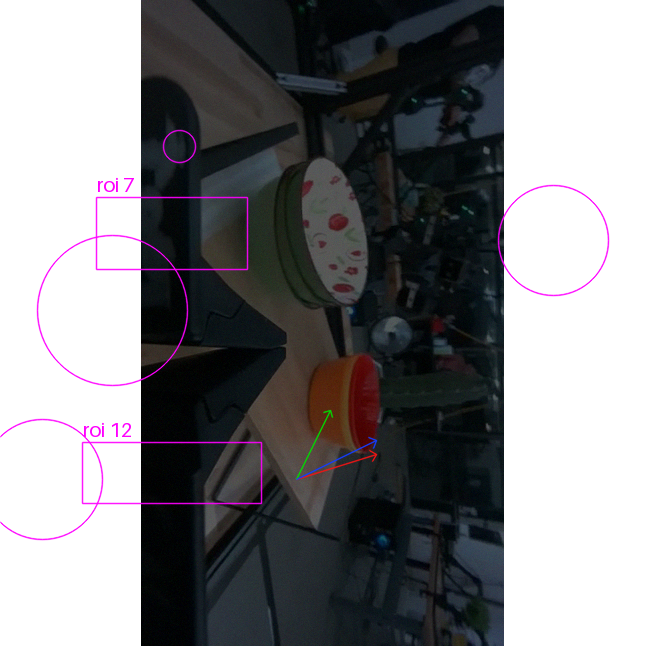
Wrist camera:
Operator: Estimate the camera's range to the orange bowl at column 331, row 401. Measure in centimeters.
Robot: about 36.5 centimeters
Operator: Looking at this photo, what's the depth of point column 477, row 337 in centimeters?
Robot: about 451.3 centimeters
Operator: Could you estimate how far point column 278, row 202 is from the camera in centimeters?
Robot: about 22.9 centimeters
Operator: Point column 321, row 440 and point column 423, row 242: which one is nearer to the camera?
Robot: point column 321, row 440
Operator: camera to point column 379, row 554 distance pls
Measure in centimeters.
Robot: about 339.0 centimeters
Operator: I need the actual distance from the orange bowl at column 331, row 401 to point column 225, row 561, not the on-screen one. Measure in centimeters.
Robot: about 27.5 centimeters
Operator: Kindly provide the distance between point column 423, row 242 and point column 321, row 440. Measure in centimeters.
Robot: about 37.6 centimeters
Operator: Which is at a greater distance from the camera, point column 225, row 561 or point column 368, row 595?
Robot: point column 368, row 595
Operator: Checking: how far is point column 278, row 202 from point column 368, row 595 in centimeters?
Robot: about 401.2 centimeters
